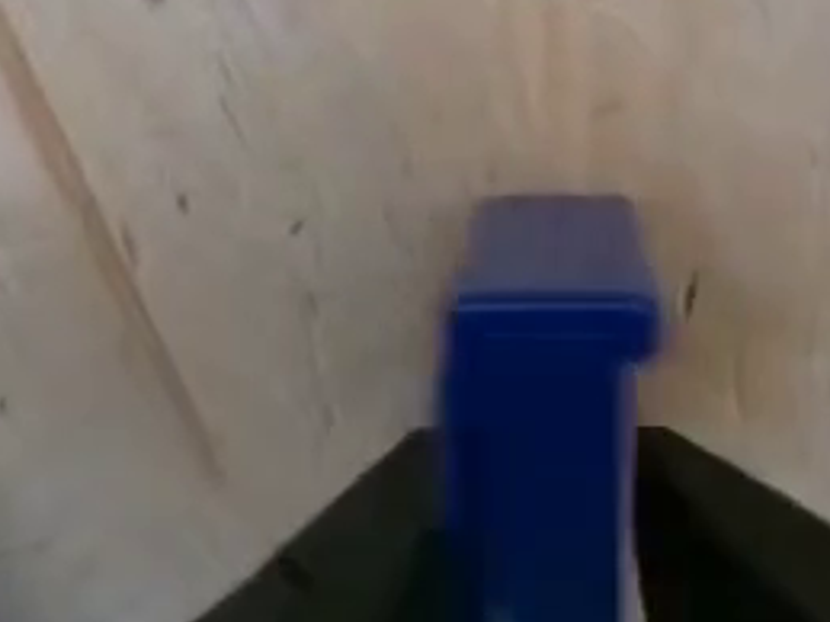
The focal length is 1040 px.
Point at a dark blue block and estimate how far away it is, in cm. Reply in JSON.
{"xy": [549, 447], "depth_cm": 7.6}
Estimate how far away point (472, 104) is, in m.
0.102
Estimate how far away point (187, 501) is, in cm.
12.0
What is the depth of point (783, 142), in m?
0.100
